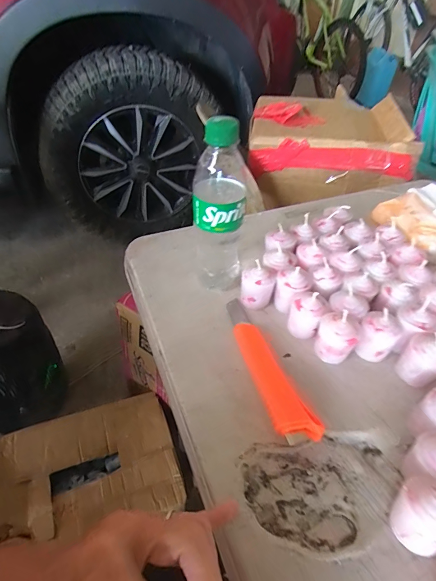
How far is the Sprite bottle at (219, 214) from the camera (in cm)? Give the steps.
Endpoints: (216, 115), (225, 290)
True span ≈ 18.9 cm
Span in pixels = sqrt((225 - 216)^2 + (290 - 115)^2) = 175 px
Focal length ≈ 350 px
Depth = focal length * true span / span in pixels = 350 * 18.9 / 175 = 37.8 cm
